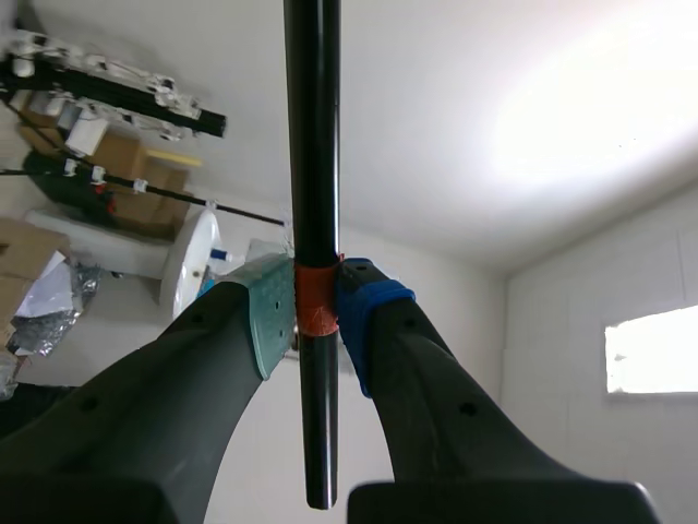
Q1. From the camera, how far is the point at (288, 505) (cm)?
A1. Roughly 206.8 centimeters from the viewpoint.

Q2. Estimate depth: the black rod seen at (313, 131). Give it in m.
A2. Looks like 0.103 meters.

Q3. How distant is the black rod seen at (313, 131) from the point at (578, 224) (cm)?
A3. Roughly 227.6 centimeters.

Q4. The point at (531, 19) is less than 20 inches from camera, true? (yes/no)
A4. no

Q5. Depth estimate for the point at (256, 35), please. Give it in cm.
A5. I'd estimate 136.3 centimeters.

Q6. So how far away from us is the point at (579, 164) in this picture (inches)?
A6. Maybe 66.0 inches.

